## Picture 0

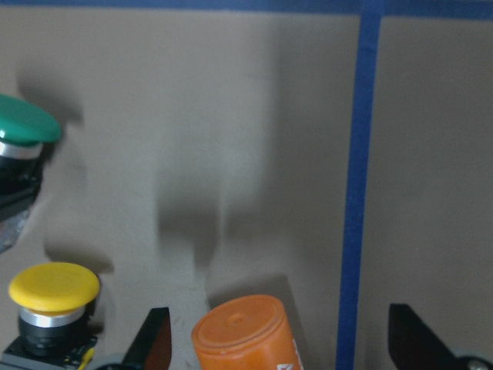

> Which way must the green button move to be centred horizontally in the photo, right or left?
Right.
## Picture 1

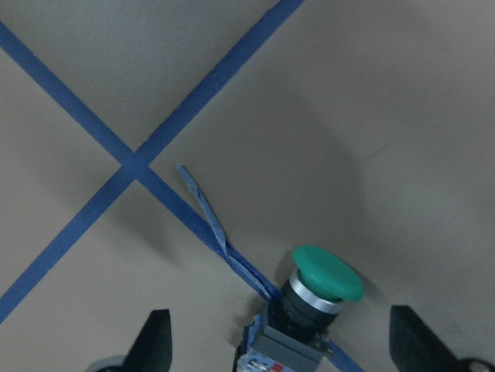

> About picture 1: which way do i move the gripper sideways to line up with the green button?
Right.
